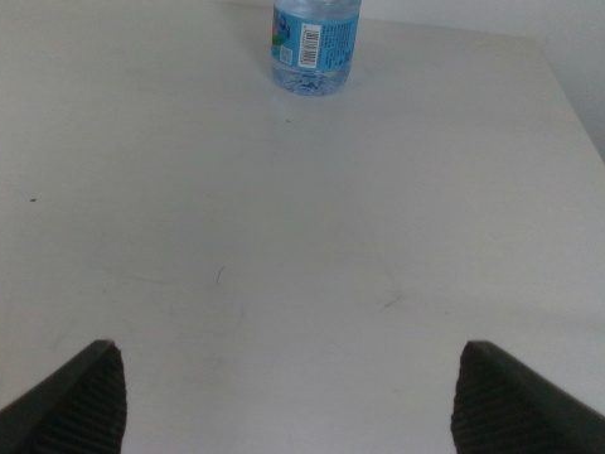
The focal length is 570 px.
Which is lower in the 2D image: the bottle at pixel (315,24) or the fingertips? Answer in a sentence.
In the 2D image, the fingertips appear lower than the bottle at pixel (315,24).
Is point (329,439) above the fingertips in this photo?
No.
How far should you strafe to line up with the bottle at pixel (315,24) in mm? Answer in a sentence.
The side offset from the fingertips to the bottle at pixel (315,24) works out to 32 millimetres to the right.
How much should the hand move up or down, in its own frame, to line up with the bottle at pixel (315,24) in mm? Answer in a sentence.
The up/down offset of the bottle at pixel (315,24) from the tool axis, in the gripper's own frame, is 64 millimetres up.
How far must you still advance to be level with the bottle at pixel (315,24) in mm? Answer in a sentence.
The approach depth from the fingertips to the bottle at pixel (315,24) is about 361 millimetres.
